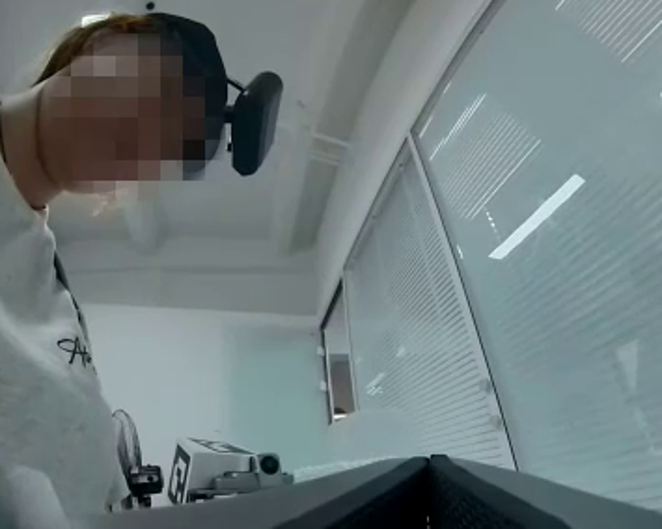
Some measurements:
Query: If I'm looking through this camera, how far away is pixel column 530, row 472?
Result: 38.2 centimetres
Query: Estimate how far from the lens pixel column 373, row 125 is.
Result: 174.3 centimetres
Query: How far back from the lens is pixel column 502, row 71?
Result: 67.2 centimetres
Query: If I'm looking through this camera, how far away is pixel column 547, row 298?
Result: 44.4 centimetres
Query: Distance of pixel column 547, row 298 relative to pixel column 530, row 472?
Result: 38.4 centimetres
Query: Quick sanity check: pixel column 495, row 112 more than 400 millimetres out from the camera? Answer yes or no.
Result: Yes
